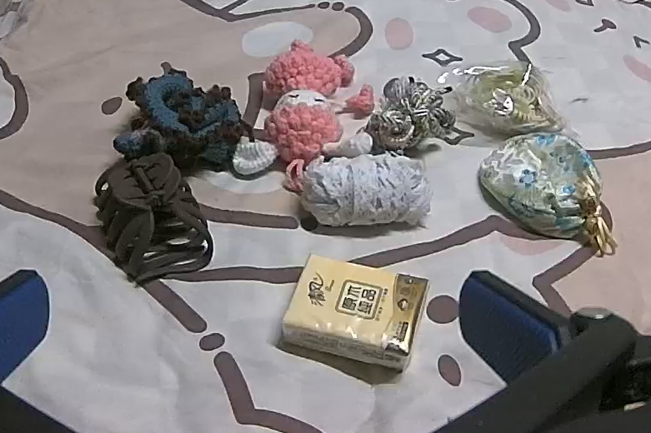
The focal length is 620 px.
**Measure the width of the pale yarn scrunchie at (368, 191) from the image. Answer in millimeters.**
My estimate is 45 mm.

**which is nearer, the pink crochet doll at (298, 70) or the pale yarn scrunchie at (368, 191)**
Closer: the pale yarn scrunchie

